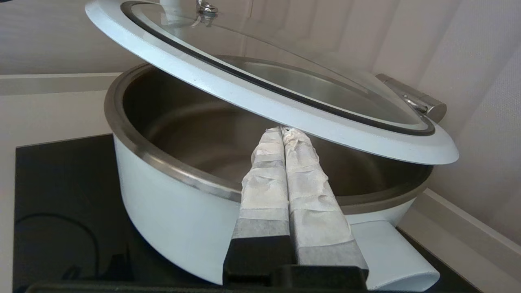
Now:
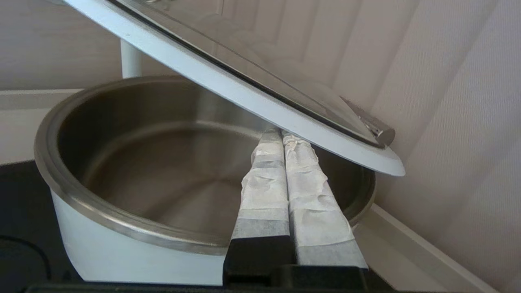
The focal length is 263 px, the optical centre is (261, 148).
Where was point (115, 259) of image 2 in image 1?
[188, 215]
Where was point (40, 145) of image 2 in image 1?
[113, 111]
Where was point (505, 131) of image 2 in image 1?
out of view
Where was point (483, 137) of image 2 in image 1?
out of view
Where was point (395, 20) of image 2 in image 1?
out of view
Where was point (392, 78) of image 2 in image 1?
[443, 53]
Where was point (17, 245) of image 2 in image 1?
[87, 207]
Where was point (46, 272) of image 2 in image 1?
[115, 232]
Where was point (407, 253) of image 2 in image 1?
[455, 232]
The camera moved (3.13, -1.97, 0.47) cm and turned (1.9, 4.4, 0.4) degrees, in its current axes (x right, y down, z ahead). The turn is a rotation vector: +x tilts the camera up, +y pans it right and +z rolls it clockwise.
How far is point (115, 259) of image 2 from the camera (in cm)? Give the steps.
In image 1: (188, 215)
Lens distortion: small
With the camera's turn undone = (188, 215) rotated by (-1.9, -4.4, -0.4) degrees = (165, 227)
Disparity in x = 165 − 115 = 50 px
Pixels from centre = 165 − 261 = -96 px
Depth = (focal length × move right − pixels from centre × move ahead) / disparity = (263 × 3.13 − (-96) × 0.47) / 50 = (823.19 − (-45.12)) / 50 = 868.31 / 50 = 17.4 cm
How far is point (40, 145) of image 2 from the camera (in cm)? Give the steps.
In image 1: (113, 111)
Lens distortion: small
With the camera's turn undone = (113, 111) rotated by (-1.9, -4.4, -0.4) degrees = (86, 119)
Disparity in x = 86 − 40 = 46 px
Pixels from centre = 86 − 261 = -175 px
Depth = (focal length × move right − pixels from centre × move ahead) / disparity = (263 × 3.13 − (-175) × 0.47) / 46 = (823.19 − (-82.25)) / 46 = 905.44 / 46 = 19.7 cm
